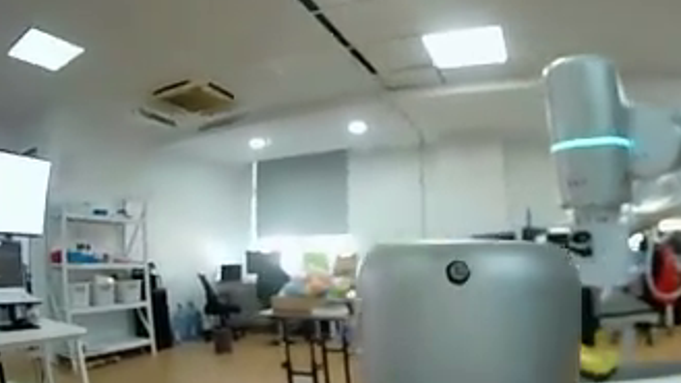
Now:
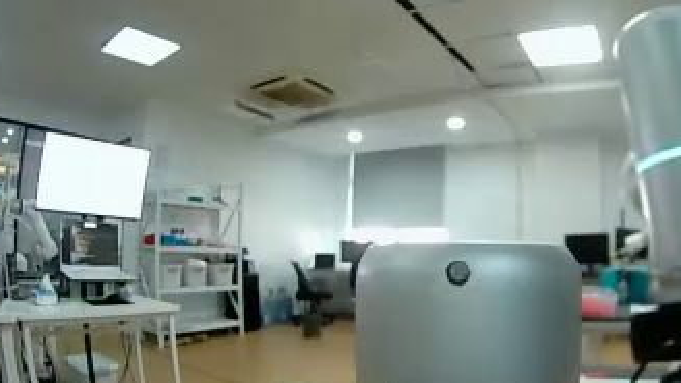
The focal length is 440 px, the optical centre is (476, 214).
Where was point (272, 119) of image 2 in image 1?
[174, 126]
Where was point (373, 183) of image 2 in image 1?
[276, 190]
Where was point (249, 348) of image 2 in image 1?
[162, 368]
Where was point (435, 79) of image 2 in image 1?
[338, 82]
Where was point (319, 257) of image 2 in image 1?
[226, 269]
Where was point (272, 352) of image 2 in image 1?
[185, 371]
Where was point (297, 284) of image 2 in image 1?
[205, 298]
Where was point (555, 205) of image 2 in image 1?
[459, 208]
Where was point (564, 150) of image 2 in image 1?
[467, 152]
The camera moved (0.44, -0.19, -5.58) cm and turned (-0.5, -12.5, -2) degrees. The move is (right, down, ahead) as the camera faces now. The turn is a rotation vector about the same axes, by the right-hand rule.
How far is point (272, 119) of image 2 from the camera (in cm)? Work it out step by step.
In image 1: (174, 126)
Lens distortion: too large to triangulate
Estimated depth: about 482.2 cm
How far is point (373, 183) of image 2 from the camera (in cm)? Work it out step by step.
In image 1: (276, 190)
Lens distortion: too large to triangulate
Estimated depth: about 577.3 cm
